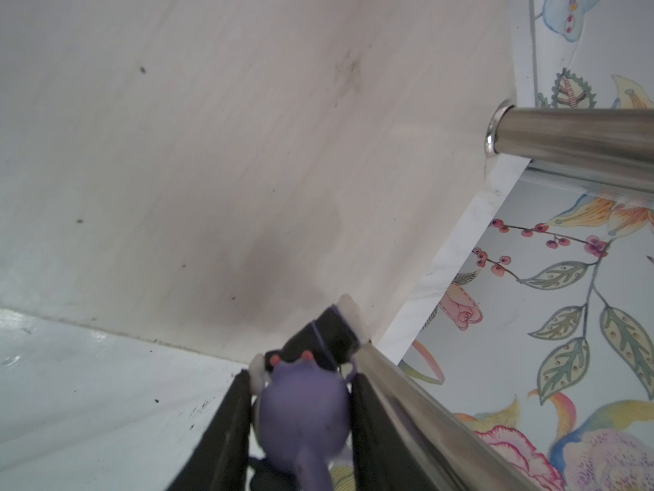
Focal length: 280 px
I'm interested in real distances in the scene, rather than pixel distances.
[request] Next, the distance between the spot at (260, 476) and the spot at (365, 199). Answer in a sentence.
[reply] The actual distance between the spot at (260, 476) and the spot at (365, 199) is close to 10 cm.
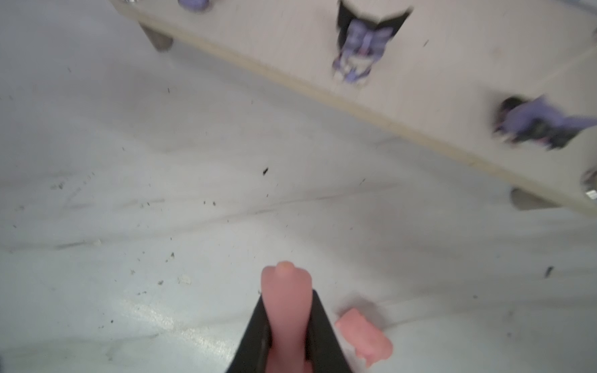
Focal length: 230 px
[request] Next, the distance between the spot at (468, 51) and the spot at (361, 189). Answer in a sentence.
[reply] The actual distance between the spot at (468, 51) and the spot at (361, 189) is close to 16 cm.
